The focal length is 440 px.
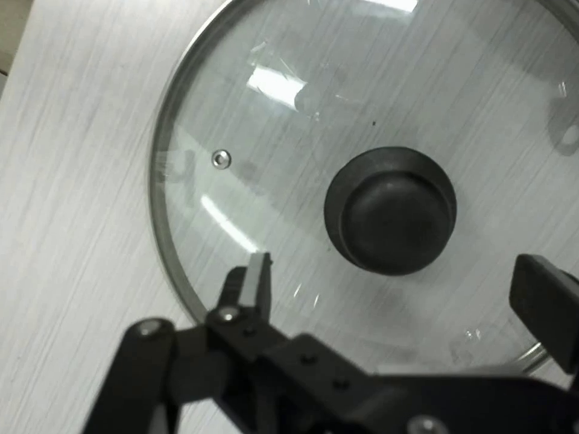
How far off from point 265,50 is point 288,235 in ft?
0.33

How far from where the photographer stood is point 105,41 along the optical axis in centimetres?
23.9

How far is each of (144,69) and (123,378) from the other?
0.624ft

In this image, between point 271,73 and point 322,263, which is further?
point 322,263

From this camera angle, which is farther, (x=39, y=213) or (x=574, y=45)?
(x=39, y=213)

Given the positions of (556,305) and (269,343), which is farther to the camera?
(556,305)

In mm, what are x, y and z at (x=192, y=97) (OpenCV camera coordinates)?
(-52, -64, 240)

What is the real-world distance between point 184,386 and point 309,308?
0.514 feet

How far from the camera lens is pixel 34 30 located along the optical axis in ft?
0.79

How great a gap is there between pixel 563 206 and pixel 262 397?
20.3 centimetres

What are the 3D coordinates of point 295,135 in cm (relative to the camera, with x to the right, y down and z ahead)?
(0.3, -4.4, 23.8)

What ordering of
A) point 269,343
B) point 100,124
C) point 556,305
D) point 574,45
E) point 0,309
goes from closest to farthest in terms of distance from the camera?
point 269,343
point 556,305
point 574,45
point 100,124
point 0,309

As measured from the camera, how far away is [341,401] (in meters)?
0.08

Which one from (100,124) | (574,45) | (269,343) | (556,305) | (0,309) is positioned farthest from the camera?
(0,309)

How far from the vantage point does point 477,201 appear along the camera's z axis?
233 mm

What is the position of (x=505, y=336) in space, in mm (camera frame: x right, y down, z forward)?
(124, 69, 250)

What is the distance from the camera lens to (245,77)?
234mm

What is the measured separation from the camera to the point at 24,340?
0.29 m

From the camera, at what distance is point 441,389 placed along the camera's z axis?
0.298 ft

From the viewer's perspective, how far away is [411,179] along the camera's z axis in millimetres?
173

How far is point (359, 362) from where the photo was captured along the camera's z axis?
26.8 cm

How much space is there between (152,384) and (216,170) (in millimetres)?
169
